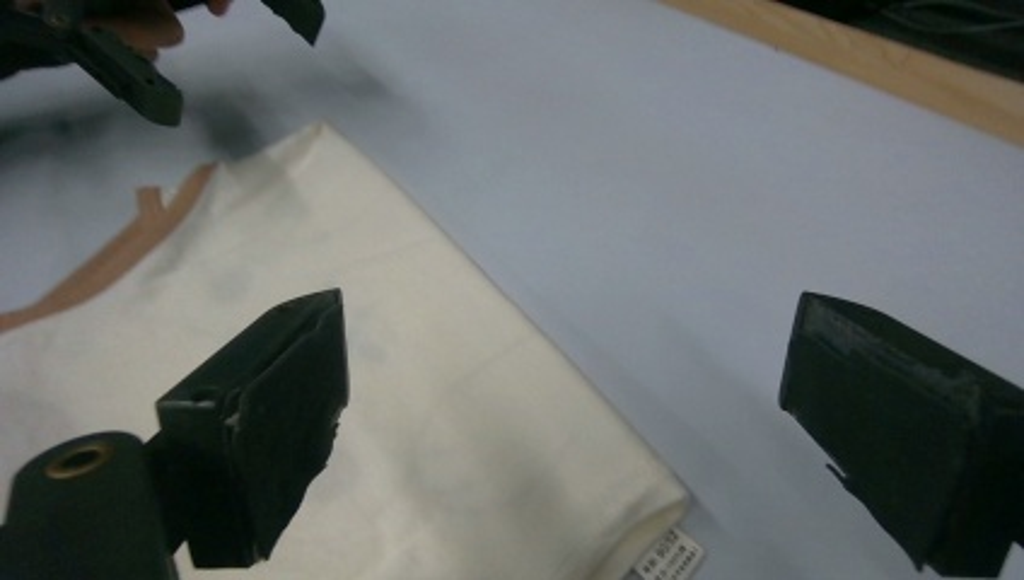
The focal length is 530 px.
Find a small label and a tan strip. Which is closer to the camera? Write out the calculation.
Small label: at (672, 557), depth ~ 15.7 cm
Tan strip: at (158, 218), depth ~ 28.1 cm
Depths: 15.7 < 28.1
Closer: small label
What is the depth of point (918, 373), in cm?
6.7
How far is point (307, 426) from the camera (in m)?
0.08
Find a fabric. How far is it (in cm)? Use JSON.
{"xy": [491, 479], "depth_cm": 17.7}
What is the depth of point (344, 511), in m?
0.17
